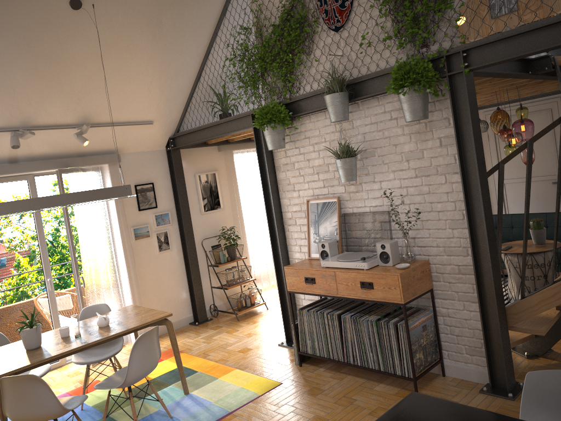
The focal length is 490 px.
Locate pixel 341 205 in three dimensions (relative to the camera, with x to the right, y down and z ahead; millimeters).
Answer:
(569, 144, 4524)

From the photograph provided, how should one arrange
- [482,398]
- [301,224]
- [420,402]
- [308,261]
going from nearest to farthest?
[420,402]
[482,398]
[308,261]
[301,224]

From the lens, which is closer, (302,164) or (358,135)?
(358,135)

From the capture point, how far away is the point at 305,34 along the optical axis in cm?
447

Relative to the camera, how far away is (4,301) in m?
5.31

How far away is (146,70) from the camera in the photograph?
5.33m

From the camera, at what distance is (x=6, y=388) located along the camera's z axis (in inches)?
125

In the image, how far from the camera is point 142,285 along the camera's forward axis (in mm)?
6140

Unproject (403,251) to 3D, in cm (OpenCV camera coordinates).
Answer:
(98, 49, 388)

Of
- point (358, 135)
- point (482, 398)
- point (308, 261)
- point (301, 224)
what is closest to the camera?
point (482, 398)

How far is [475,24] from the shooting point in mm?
8023

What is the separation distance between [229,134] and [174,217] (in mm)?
1685

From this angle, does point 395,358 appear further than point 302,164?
No

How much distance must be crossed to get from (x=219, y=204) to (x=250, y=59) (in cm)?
255

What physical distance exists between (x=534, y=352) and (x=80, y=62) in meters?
4.92

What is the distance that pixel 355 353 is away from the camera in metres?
4.07

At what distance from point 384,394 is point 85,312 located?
292cm

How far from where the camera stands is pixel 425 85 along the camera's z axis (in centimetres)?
350

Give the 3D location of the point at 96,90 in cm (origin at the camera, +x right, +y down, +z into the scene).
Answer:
(-196, -106, 515)

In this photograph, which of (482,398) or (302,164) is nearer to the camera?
(482,398)

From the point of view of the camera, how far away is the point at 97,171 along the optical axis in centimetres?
581

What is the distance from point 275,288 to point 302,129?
11.4ft

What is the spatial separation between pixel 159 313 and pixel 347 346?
1.69 m
